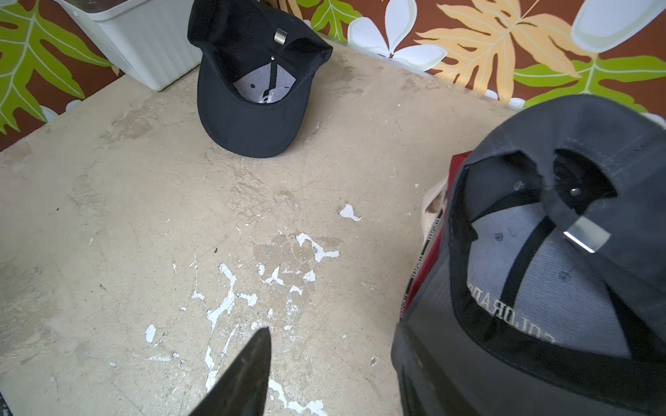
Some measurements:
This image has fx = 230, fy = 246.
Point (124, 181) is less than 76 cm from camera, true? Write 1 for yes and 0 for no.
1

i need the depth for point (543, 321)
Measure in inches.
8 in or so.

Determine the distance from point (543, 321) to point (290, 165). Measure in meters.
My estimate is 0.34 m.

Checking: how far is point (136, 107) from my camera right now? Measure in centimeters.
44 cm.

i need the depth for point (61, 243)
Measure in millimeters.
Somewhere near 324 mm.

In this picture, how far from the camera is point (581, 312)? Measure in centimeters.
It's roughly 20 cm from the lens.

